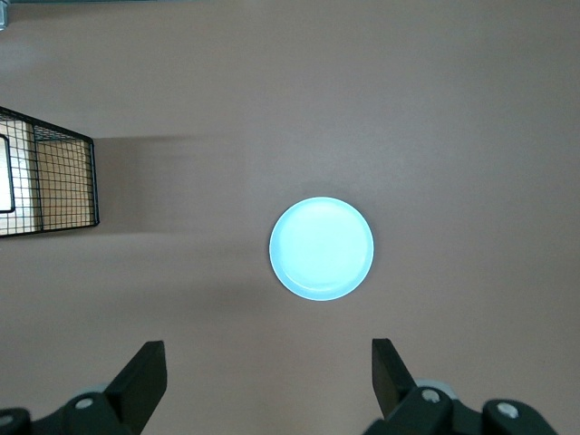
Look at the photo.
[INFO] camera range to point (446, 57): 62 centimetres
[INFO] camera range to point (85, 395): 11 centimetres
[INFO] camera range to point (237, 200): 63 centimetres
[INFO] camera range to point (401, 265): 64 centimetres
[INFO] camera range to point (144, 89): 62 centimetres
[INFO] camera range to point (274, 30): 61 centimetres
